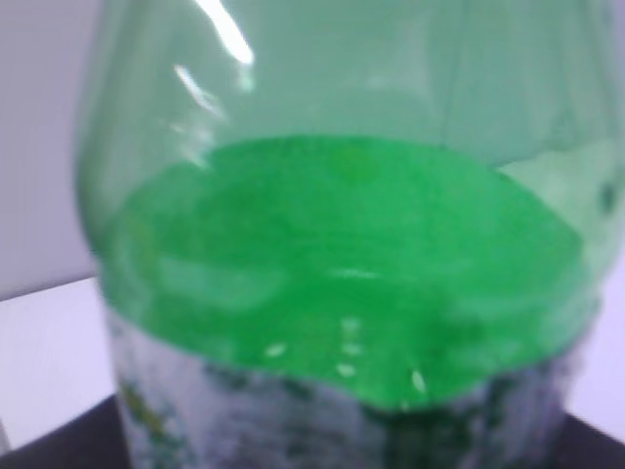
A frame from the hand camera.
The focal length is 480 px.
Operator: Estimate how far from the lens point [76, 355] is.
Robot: About 23.1 cm from the camera.
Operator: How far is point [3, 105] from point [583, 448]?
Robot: ~29.9 cm
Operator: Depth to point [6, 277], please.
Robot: 28.6 cm.
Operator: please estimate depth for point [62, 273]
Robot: The depth is 30.6 cm.
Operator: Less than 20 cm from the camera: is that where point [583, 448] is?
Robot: yes
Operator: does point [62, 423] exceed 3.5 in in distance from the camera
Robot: yes
